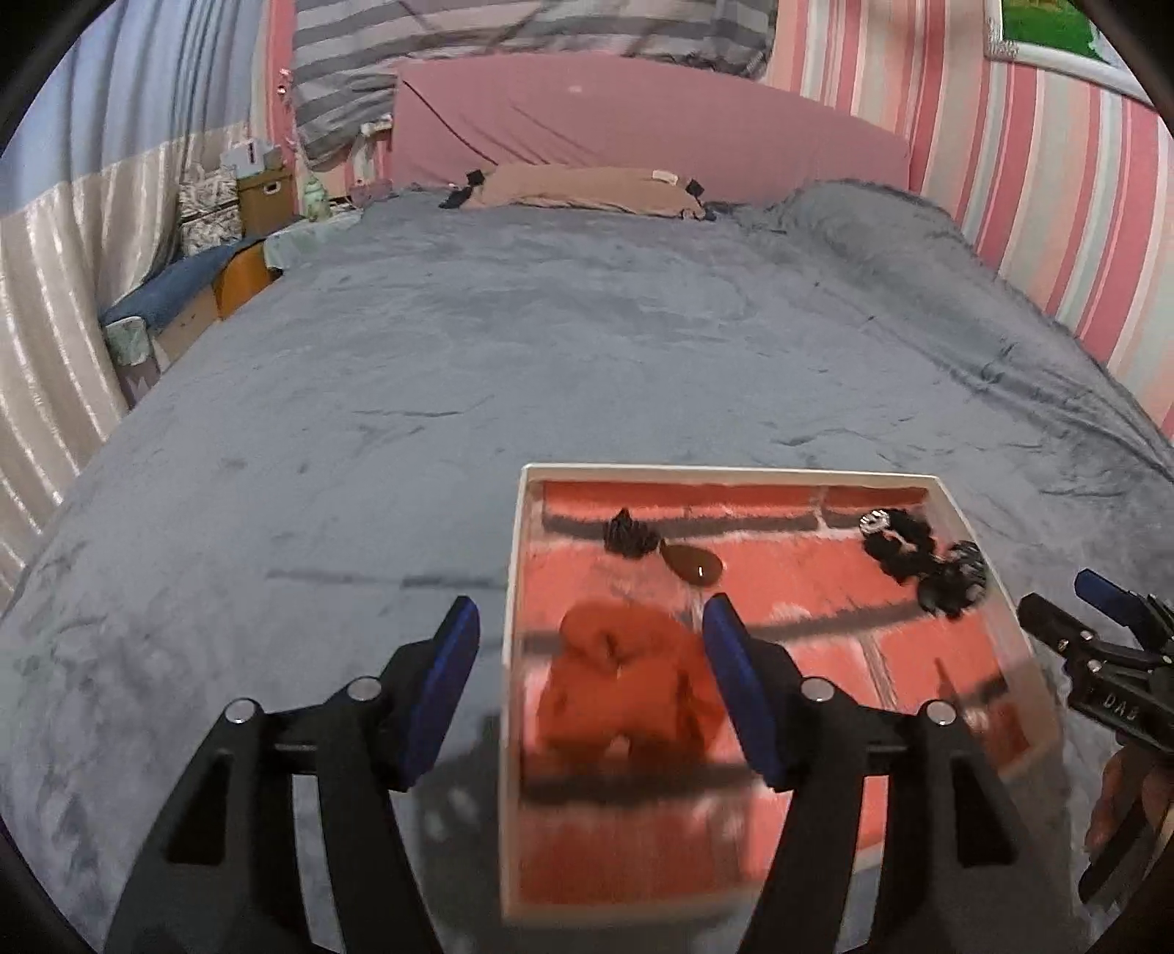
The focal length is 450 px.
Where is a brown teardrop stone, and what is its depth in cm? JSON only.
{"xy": [693, 564], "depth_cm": 26.2}
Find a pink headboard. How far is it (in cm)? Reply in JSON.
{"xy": [646, 139], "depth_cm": 120.0}
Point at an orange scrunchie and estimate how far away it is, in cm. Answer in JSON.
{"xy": [624, 660], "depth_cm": 18.1}
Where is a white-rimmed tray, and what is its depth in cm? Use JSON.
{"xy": [521, 559], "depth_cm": 24.0}
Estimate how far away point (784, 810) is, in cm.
15.9
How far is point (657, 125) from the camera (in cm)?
116.7
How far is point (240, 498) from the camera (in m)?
0.269
